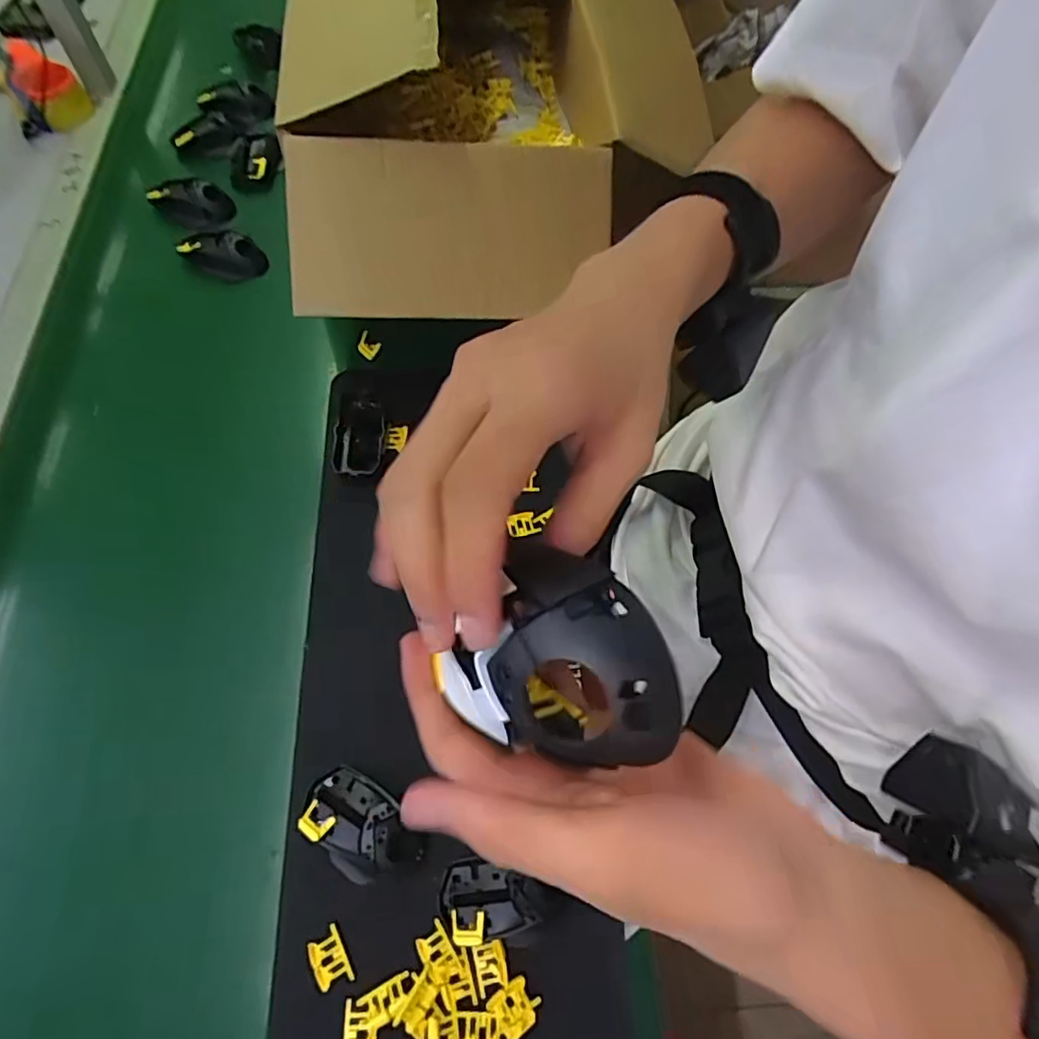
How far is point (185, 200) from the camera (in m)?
0.825
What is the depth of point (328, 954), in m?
0.495
